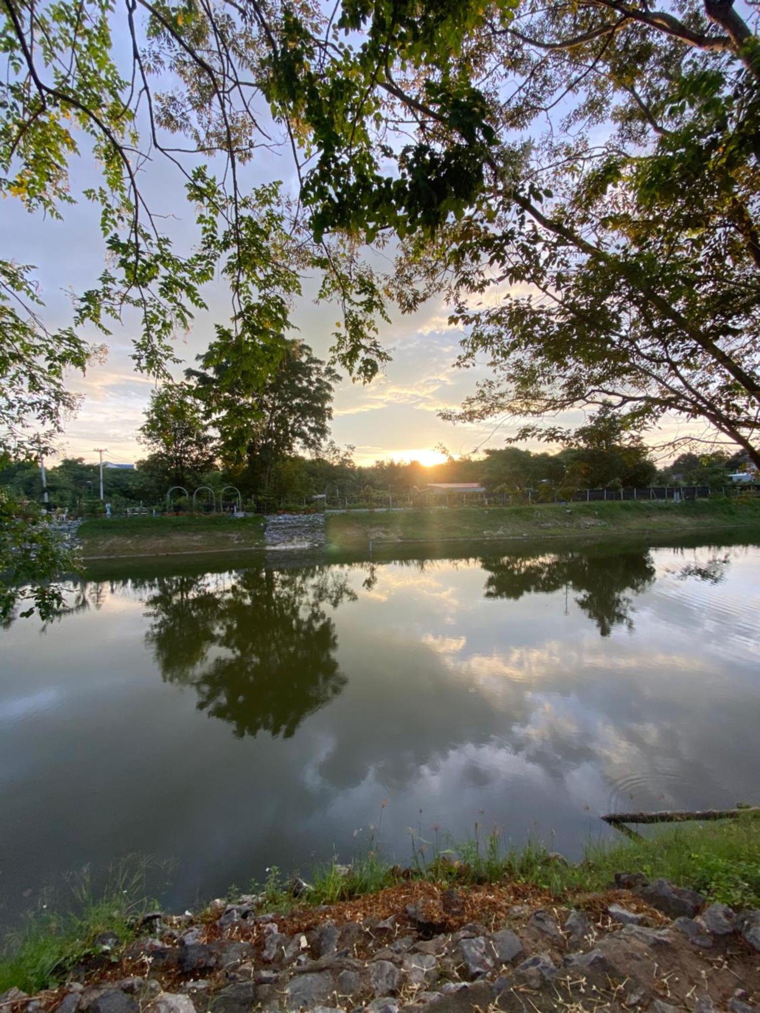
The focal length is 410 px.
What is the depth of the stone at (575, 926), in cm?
210.7
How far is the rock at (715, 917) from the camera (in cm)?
199.9
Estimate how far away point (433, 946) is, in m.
2.057
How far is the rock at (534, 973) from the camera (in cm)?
175.4
